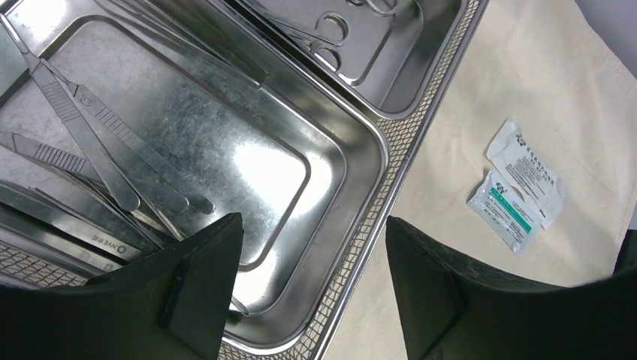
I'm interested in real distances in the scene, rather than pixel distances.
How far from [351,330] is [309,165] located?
0.13 m

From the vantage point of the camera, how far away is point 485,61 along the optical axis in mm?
343

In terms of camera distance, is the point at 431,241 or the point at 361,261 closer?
the point at 431,241

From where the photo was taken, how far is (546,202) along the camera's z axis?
1.191 ft

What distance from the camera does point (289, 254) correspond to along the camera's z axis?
0.780ft

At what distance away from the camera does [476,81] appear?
0.34 meters

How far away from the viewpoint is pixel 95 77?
192 mm

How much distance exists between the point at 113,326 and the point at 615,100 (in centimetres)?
61.5

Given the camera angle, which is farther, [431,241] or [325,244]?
[325,244]

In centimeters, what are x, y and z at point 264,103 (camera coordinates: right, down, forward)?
(-3.9, -5.6, 23.3)

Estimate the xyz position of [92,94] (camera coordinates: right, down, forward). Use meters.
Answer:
(-0.133, -0.052, 0.190)

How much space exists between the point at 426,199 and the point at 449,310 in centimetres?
22.9

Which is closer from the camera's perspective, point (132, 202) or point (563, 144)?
point (132, 202)

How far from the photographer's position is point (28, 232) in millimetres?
167

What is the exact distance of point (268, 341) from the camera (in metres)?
0.18

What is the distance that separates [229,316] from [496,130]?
315mm

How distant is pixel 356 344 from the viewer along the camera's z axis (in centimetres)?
25.5

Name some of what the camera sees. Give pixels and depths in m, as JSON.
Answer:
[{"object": "straight handles", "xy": [97, 149], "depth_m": 0.188}]
